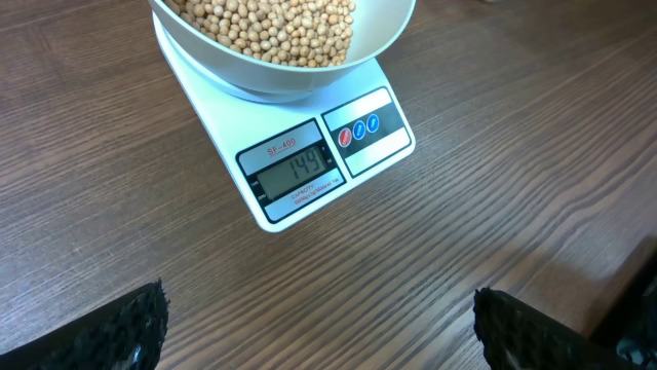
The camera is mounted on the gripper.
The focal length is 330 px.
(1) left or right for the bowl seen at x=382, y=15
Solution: Right
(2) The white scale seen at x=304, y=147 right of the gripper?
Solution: Nope
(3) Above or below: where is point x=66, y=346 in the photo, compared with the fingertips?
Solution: Below
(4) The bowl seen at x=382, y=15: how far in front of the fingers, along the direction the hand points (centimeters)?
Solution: 18.1 cm
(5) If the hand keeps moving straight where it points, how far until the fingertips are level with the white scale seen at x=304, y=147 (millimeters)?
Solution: 164 mm
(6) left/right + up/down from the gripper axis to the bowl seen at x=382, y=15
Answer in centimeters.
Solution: 3.6 cm right / 7.7 cm up
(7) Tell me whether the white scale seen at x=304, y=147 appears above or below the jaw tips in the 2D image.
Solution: Above
